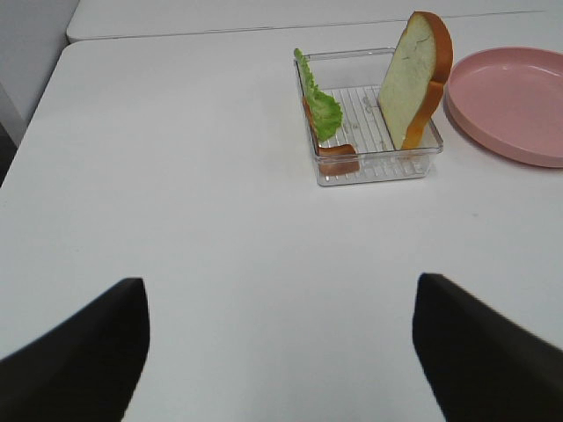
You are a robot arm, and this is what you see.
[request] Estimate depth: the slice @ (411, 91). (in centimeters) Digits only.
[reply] 46.6
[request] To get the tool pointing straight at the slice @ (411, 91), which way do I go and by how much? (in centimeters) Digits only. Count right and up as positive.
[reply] (14.6, 0.7)
